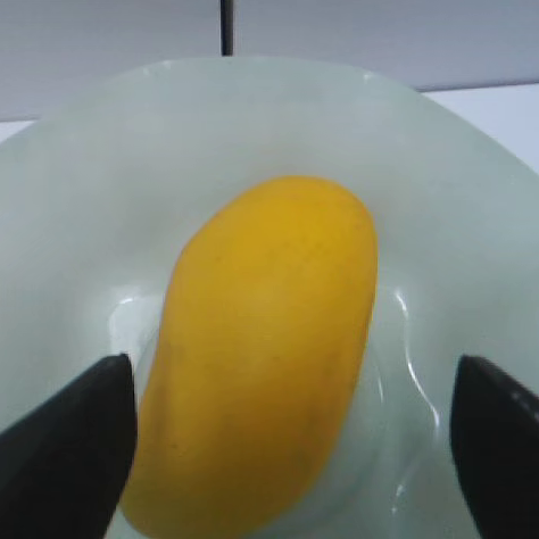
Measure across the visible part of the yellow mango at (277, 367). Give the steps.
Physical span ~ 6.0 cm
Edges: (158, 340), (354, 386)
Span in pixels = sqrt((354 - 158)**2 + (386 - 340)**2) = 201 px
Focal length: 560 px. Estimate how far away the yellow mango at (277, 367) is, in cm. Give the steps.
Distance = focal length * physical span / span in pixels = 560 * 6.0 / 201 = 16.7 cm
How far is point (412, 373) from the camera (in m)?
0.199
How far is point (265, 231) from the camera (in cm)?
16.8
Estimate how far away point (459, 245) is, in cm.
18.4
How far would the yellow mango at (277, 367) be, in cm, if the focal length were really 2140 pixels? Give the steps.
Distance = focal length * physical span / span in pixels = 2140 * 6.0 / 201 = 63.9 cm
